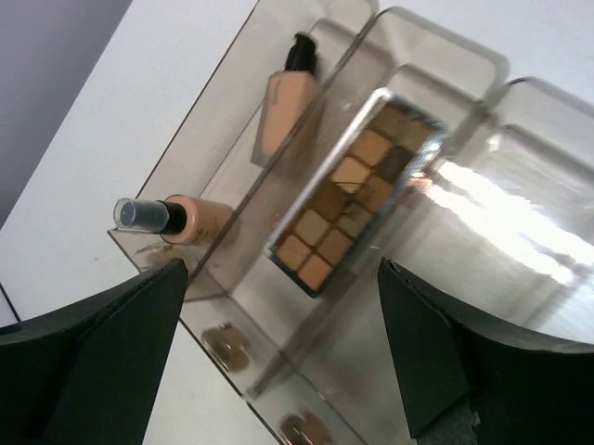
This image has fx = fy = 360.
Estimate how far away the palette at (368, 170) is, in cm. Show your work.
Physical span: about 12.8 cm
Edge pixels: (289, 275), (415, 108)
Span in pixels = sqrt((415 - 289)^2 + (275 - 108)^2) = 209 px
Distance from the camera = focal length * physical span / span in pixels = 360 * 12.8 / 209 = 22.0 cm
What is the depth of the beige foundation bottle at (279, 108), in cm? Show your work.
Physical span: about 8.6 cm
Edge pixels: (253, 152), (316, 47)
Span in pixels = sqrt((316 - 253)^2 + (152 - 47)^2) = 122 px
Distance from the camera = focal length * physical span / span in pixels = 360 * 8.6 / 122 = 25.4 cm
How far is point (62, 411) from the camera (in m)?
0.073
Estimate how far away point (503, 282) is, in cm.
21.4
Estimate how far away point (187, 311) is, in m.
0.246
